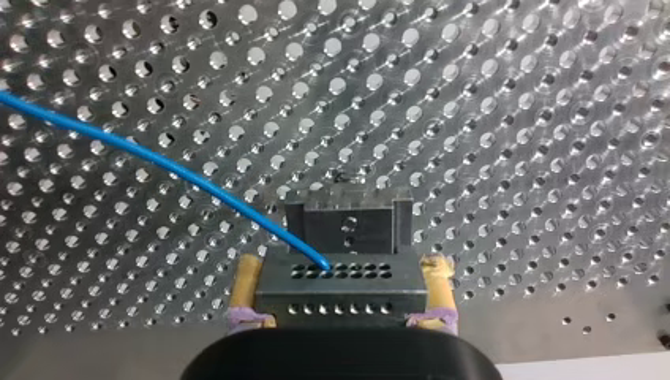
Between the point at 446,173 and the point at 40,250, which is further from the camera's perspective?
the point at 40,250

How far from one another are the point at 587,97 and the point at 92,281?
1.056ft

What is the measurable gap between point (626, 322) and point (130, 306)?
0.342 metres

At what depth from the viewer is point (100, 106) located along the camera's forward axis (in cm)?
26.0

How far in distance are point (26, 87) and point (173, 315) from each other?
168mm

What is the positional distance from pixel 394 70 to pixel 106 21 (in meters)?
0.147

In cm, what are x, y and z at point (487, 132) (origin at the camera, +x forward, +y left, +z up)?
(26.5, -8.4, 4.0)

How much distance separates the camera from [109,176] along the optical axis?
0.930 feet

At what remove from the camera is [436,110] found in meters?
0.259

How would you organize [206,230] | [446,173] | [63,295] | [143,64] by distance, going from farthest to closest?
[63,295], [206,230], [446,173], [143,64]

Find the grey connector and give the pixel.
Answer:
(340, 288)

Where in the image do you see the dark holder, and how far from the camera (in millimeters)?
[348, 225], 146 millimeters

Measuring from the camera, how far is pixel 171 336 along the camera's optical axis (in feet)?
1.118

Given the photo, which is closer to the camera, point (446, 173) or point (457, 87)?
point (457, 87)

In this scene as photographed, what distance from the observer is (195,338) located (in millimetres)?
341

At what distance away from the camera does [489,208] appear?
11.33 inches

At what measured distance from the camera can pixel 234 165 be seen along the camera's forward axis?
0.907ft

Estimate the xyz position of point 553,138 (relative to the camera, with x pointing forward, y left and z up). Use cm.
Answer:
(26.7, -12.1, 3.6)

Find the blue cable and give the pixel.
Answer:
(158, 162)

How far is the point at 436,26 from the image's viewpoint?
0.783 feet
